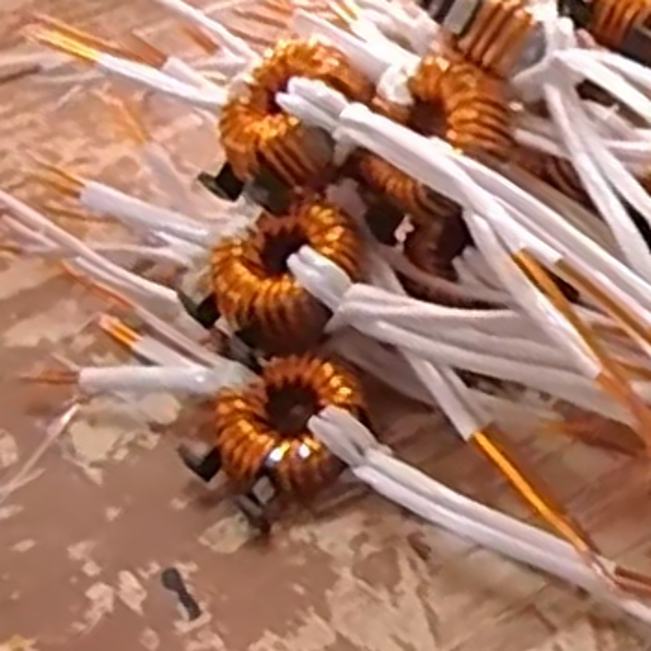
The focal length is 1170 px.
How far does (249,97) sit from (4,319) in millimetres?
210

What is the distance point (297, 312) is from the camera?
0.592m

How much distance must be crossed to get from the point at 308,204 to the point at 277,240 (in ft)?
0.081

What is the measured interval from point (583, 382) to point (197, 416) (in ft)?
0.734

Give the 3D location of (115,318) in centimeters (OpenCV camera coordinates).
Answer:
(-12.5, -0.4, 70.4)

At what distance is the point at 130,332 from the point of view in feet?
2.273

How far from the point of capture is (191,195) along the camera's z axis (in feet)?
2.575

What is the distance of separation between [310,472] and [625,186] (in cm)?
20.6

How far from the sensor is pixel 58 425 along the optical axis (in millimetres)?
646

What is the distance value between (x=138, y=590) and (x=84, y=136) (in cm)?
39.1

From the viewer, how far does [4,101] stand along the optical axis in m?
0.861

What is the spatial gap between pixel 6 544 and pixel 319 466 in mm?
165

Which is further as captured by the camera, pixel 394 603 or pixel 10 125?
pixel 10 125

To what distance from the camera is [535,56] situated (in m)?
0.602

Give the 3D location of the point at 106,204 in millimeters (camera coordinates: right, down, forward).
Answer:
(-119, -65, 648)

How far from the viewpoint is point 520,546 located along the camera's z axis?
1.809ft

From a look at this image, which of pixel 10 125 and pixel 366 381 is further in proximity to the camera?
pixel 10 125

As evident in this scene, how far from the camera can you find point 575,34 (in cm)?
62.3

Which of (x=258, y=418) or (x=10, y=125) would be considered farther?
(x=10, y=125)

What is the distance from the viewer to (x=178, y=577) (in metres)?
0.570

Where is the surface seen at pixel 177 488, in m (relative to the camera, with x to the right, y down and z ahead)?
(-0.077, 0.085, 0.607)

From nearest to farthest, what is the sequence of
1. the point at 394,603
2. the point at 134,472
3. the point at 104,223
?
the point at 394,603, the point at 134,472, the point at 104,223

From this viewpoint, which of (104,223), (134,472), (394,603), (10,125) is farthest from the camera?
(10,125)
